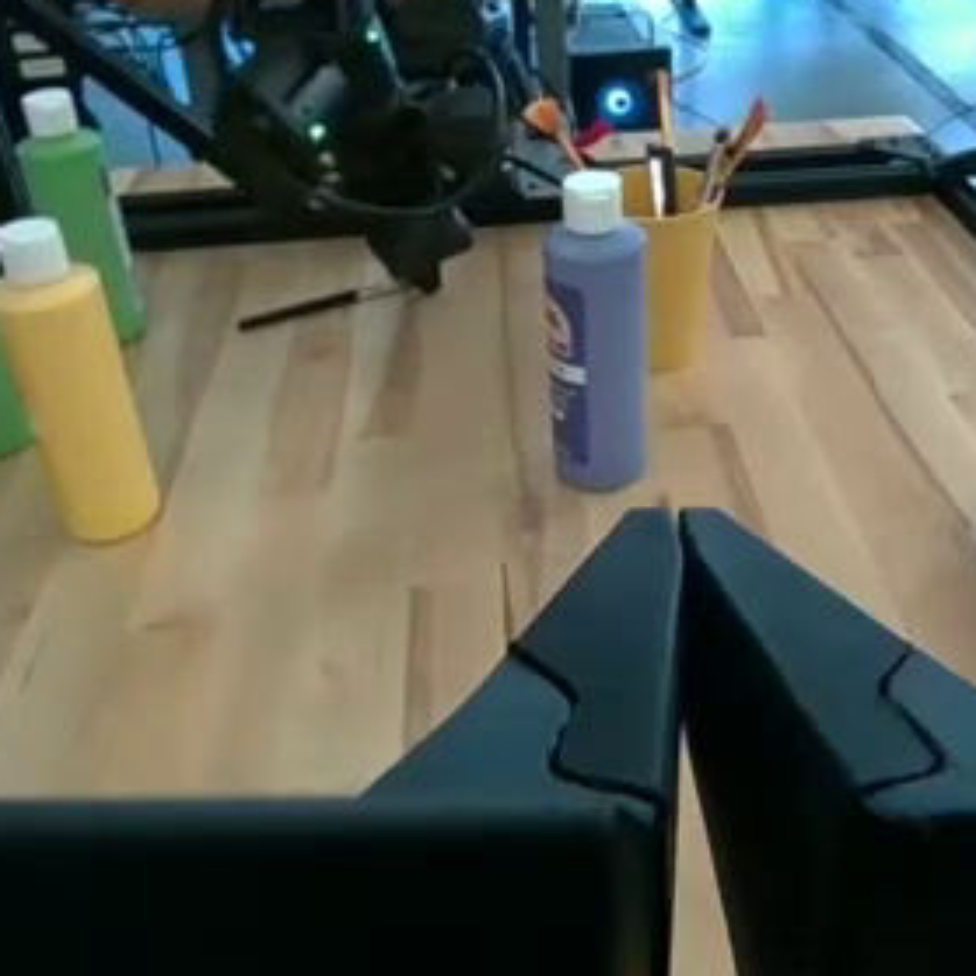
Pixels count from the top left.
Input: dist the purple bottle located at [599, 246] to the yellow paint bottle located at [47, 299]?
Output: 24.7 cm
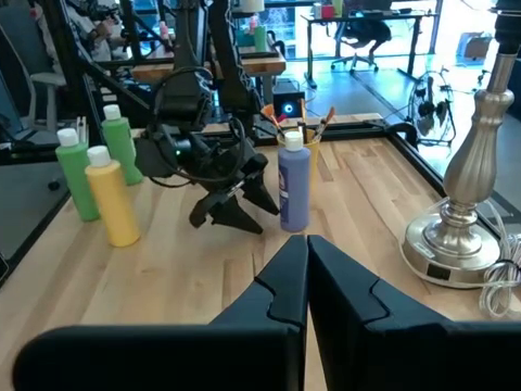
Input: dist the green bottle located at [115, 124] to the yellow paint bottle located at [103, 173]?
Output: 21.2 cm
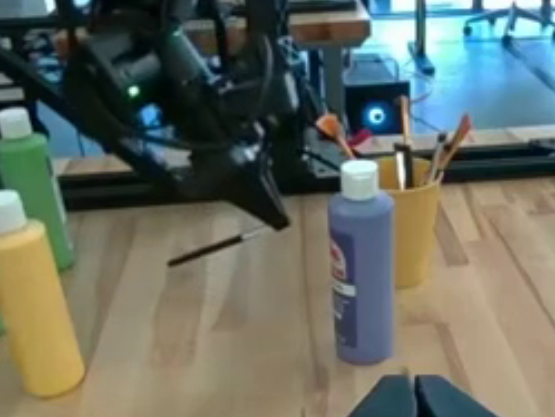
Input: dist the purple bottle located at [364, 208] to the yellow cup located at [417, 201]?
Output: 12.5 cm
